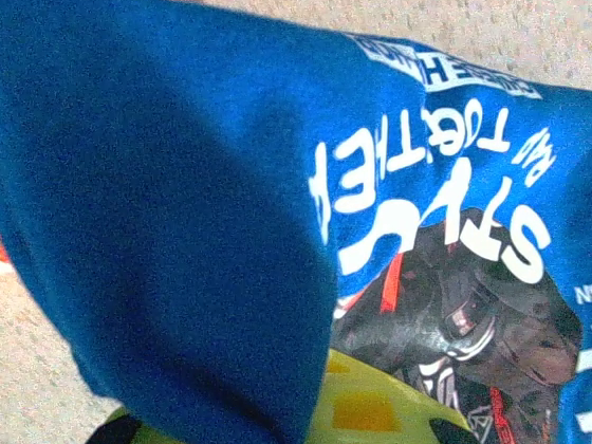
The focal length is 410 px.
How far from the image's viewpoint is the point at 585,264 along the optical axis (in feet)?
0.57

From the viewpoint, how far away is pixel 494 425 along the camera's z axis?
0.15 meters

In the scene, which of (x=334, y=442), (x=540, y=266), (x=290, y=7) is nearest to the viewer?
(x=334, y=442)

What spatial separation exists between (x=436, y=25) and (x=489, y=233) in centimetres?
14.8

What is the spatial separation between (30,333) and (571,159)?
0.32 metres

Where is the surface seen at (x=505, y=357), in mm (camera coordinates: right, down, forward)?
(78, 50, 155)

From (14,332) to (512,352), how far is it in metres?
0.30

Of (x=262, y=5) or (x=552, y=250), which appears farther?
(x=262, y=5)

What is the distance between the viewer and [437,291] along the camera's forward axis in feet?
0.46

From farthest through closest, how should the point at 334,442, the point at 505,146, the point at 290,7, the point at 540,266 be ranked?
the point at 290,7 → the point at 540,266 → the point at 505,146 → the point at 334,442

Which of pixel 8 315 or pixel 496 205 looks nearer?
pixel 496 205

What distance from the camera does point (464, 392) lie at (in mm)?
143

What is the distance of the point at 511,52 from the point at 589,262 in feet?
0.41

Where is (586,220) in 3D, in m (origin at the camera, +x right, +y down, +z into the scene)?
(0.122, -0.001, 0.176)

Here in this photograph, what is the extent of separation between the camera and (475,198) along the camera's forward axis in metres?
0.14

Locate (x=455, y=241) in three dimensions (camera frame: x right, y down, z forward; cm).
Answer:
(5.4, 0.7, 14.2)

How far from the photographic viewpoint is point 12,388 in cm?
26.7

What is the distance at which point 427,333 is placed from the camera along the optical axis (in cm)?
13.7

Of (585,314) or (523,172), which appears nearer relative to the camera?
(523,172)

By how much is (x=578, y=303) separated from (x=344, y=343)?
11.3 centimetres

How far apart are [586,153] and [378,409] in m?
0.16

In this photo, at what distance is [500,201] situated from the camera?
0.15 meters

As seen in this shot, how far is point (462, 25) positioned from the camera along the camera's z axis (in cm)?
23.7
